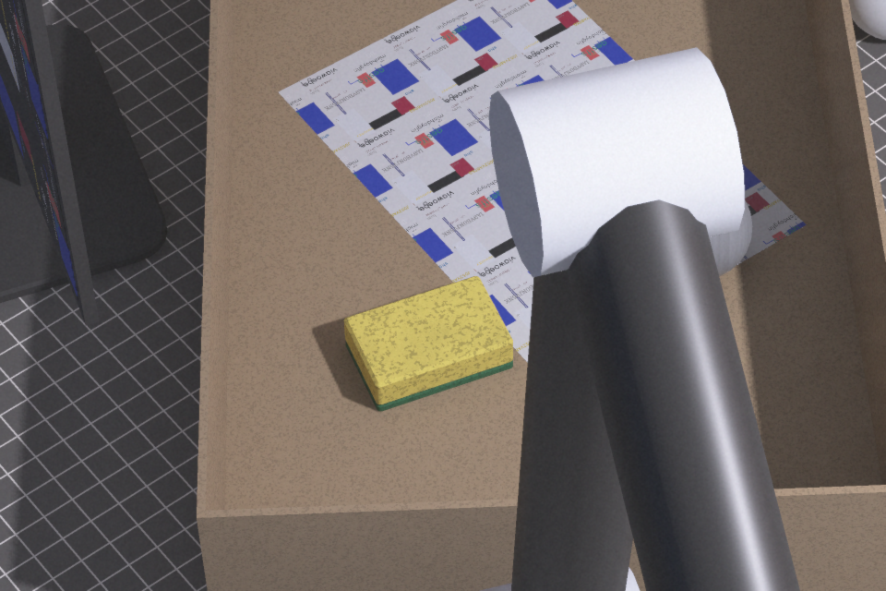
Using depth, how far is pixel 531,485 from pixel 327,329?
=> 0.49 metres.
Which sits closer to the camera, pixel 208,283 or pixel 531,485, in this frame?
=> Pixel 531,485.
Report the point-to-point distance between the sponge @ 428,343 and pixel 843,376.
=> 0.25 metres.
